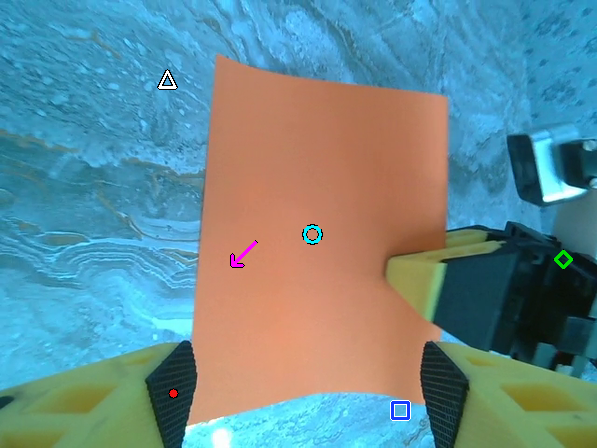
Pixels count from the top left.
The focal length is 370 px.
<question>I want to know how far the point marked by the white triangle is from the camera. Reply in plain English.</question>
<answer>Estimated at 17.6 centimeters.</answer>
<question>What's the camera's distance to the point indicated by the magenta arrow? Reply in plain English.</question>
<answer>19.4 centimeters.</answer>
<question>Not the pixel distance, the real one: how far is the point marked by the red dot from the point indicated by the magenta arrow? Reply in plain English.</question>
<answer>They're about 11.5 centimeters apart.</answer>
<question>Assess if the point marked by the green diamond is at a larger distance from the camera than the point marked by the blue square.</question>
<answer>no</answer>
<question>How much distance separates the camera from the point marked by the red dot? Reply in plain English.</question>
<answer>Approximately 8.0 centimeters.</answer>
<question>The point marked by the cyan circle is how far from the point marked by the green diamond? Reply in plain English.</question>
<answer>About 13.3 centimeters apart.</answer>
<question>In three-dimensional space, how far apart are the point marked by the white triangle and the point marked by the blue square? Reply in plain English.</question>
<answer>Straight line: 29.0 centimeters.</answer>
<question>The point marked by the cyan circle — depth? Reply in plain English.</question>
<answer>Roughly 22.1 centimeters from the viewpoint.</answer>
